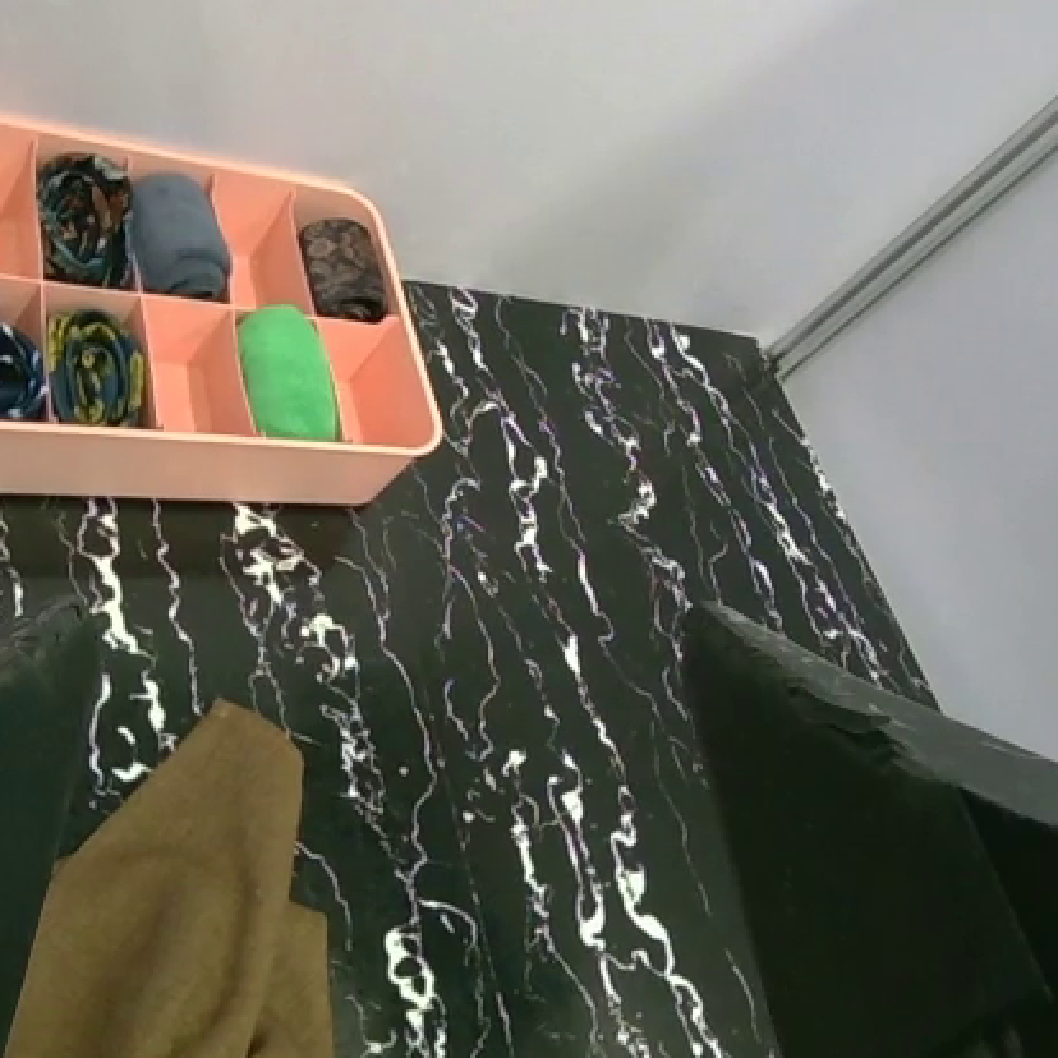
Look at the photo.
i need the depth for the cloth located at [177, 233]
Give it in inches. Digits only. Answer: 24.9
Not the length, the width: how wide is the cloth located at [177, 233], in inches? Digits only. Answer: 2.3
